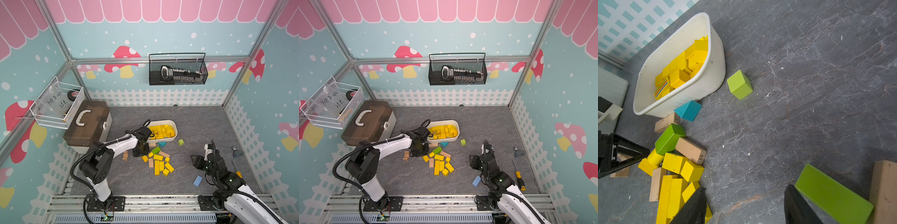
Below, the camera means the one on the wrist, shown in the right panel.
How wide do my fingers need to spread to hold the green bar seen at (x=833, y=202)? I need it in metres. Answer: Roughly 0.028 m.
